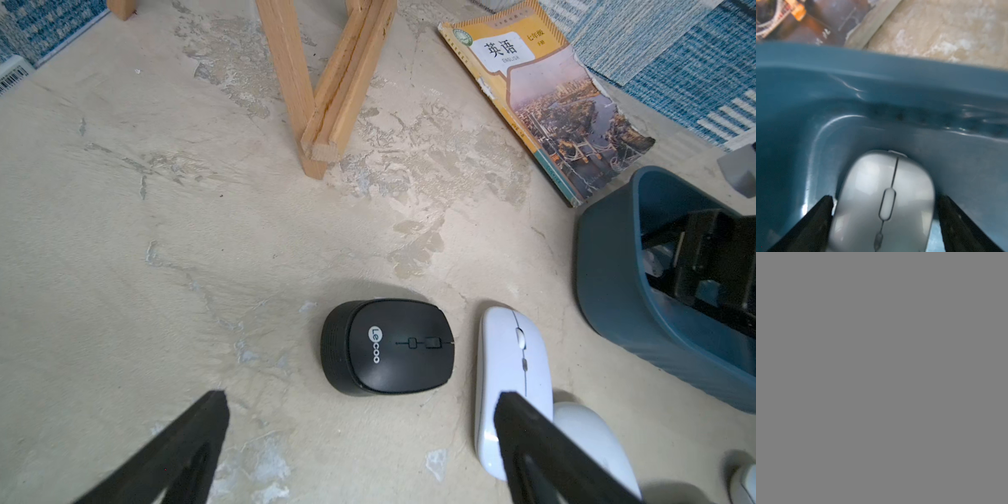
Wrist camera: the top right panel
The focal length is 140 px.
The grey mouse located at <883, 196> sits 0.9 inches from the gripper's fingertips.
